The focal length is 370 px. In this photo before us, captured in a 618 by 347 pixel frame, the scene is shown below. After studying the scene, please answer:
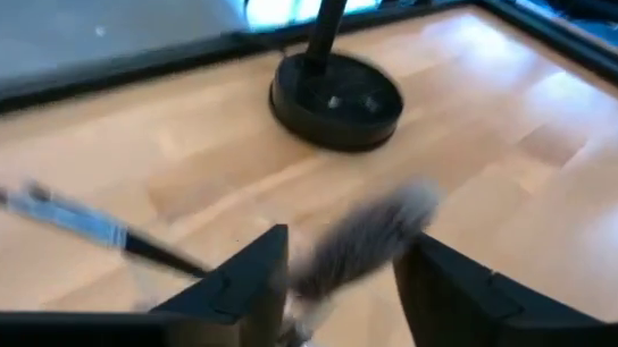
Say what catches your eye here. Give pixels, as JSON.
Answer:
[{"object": "blurred brush", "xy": [367, 242]}]

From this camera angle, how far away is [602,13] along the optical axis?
2.359m

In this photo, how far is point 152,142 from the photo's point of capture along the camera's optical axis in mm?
279

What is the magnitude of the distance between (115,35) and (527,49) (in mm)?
1804

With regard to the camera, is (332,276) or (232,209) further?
(232,209)

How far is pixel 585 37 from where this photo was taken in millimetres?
629

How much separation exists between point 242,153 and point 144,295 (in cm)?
13.1

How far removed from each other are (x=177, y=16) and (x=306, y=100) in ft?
6.572

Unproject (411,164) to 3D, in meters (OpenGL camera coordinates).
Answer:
(0.093, 0.008, -0.336)

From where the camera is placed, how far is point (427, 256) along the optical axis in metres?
0.079

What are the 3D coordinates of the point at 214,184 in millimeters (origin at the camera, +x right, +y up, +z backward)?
(-70, -8, -267)

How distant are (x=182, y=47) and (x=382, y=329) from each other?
0.299 metres

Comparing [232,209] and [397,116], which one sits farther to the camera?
[397,116]

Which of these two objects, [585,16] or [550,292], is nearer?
[550,292]

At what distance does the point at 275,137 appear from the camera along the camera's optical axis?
31.6 cm

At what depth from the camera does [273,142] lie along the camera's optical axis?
12.27 inches

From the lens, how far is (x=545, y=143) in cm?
41.5

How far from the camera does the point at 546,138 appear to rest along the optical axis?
0.423 metres
